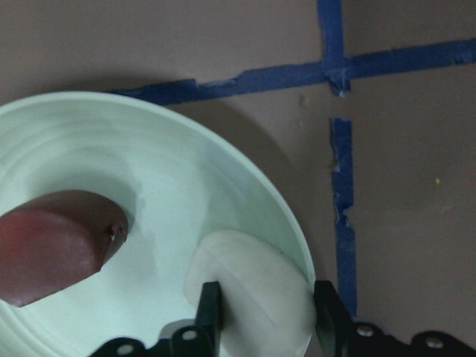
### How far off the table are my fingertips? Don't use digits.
Three centimetres.

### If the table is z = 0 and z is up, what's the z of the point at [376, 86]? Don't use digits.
Zero centimetres.

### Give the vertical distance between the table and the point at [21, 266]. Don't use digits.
Four centimetres.

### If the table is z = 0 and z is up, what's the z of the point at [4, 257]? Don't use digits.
Four centimetres.

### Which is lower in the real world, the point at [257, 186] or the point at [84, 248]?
The point at [257, 186].

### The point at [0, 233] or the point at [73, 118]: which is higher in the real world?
The point at [0, 233].

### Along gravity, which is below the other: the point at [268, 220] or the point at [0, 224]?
The point at [268, 220].

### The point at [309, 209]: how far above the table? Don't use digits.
Zero centimetres.

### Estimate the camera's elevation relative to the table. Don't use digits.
Sixteen centimetres.

